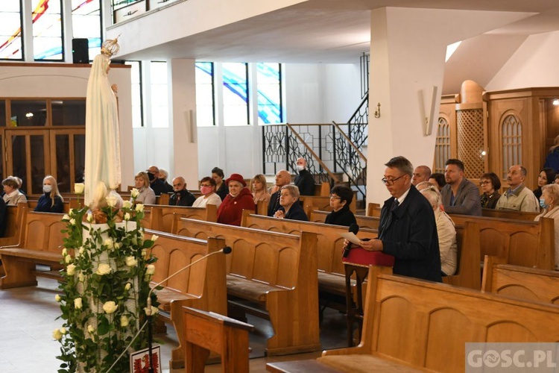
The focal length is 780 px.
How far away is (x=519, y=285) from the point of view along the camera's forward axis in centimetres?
430

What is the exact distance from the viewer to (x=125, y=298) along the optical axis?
16.1ft

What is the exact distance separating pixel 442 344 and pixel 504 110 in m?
10.8

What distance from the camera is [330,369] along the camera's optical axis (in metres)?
4.10

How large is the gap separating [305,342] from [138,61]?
52.7 ft

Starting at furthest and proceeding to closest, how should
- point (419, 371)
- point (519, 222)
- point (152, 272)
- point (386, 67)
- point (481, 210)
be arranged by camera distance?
point (386, 67), point (481, 210), point (519, 222), point (152, 272), point (419, 371)

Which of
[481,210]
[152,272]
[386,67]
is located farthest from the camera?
[386,67]

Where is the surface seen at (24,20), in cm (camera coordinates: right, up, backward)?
(-623, 405, -1898)

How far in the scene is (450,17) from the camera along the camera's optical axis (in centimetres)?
1104

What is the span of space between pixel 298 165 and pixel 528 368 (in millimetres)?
10984

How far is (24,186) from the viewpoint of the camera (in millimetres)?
16766

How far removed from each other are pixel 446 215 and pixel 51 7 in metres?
15.6

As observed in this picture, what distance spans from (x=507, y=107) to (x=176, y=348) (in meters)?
9.49

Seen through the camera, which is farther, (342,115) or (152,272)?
(342,115)

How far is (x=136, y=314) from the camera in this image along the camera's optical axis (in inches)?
198

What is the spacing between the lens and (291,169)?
2012 cm

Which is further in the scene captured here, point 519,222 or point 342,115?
point 342,115

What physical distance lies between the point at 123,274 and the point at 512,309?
8.07 feet

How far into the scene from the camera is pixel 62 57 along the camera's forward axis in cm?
1938

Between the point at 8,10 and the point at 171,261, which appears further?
the point at 8,10

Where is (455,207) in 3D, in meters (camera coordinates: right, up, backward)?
(1.89, -0.22, -8.35)

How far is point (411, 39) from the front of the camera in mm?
10758

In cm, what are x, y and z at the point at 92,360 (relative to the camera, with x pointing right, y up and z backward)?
(-117, -109, -487)
